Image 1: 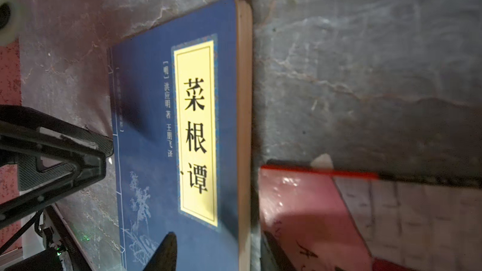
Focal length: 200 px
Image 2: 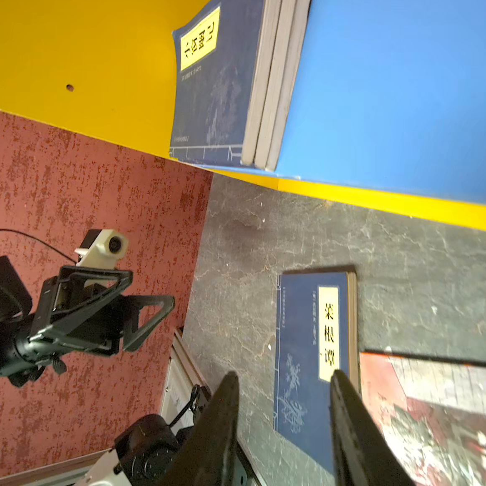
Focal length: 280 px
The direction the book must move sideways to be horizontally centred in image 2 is left.
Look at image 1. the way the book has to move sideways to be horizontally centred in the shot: left.
